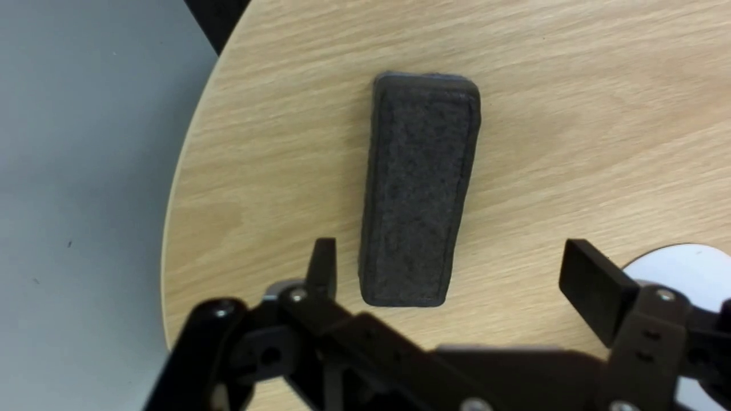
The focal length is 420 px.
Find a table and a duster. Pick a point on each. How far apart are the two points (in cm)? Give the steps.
Table: pixel (268, 172), depth ≈ 22.8 cm
Duster: pixel (420, 191), depth ≈ 21.4 cm
Offset in the image plane ≈ 8.1 cm
Depth offset = 22.8 - 21.4 = 1.4 cm
Total distance = √(offset in the image plane² + depth offset²) = √(8.1² + 1.4²) = 8.2 cm
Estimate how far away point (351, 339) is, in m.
0.090
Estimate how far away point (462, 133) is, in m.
0.203
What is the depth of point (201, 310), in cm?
10.6
